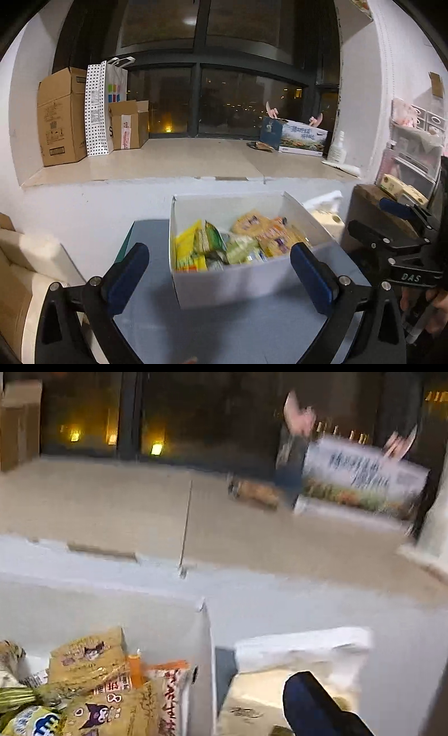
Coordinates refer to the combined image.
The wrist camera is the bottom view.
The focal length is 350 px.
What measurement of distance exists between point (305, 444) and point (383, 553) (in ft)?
0.841

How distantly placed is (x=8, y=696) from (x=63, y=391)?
86.6 cm

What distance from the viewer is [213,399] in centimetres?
86.1

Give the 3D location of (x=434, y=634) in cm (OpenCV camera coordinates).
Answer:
(34.4, 11.6, 48.1)

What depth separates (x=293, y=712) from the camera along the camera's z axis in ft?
0.352

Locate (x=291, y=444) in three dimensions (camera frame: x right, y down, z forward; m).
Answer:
(0.161, -0.243, 0.764)

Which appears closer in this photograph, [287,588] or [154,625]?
[154,625]

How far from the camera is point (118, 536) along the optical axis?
0.451 metres

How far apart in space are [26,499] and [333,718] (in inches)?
23.04

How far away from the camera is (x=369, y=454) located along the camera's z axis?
2.211 feet

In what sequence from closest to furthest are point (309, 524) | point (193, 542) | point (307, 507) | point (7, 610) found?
1. point (7, 610)
2. point (193, 542)
3. point (309, 524)
4. point (307, 507)

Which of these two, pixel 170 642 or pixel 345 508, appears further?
pixel 345 508

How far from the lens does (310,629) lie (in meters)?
0.461

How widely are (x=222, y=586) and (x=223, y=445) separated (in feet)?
1.907

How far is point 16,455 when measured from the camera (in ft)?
2.332

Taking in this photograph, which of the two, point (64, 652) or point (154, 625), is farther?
point (154, 625)

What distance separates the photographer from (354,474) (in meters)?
0.691

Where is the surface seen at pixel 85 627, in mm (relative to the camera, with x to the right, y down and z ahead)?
(-150, 81, 360)

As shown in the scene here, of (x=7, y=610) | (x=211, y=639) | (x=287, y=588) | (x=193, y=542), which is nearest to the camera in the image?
(x=211, y=639)

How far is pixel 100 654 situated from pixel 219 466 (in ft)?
2.351

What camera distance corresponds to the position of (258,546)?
1.662 feet

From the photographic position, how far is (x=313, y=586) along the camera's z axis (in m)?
0.439

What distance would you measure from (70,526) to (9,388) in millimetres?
644
